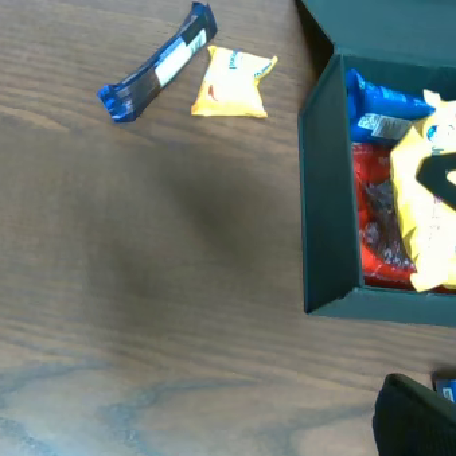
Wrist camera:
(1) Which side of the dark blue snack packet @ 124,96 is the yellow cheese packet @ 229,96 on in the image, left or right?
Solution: right
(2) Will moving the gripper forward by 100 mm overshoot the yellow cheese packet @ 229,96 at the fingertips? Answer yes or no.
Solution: no
